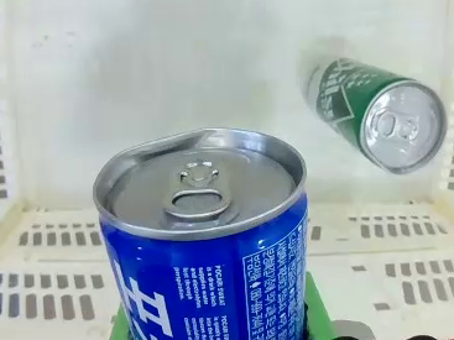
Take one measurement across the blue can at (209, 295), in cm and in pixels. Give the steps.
Actual span ≈ 4.6 cm
Edge pixels: (125, 310), (305, 280)
Span in pixels = sqrt((305 - 125)^2 + (310 - 280)^2) = 182 px
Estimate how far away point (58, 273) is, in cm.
27.1
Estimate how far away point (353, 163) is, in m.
0.37
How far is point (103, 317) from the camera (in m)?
0.23
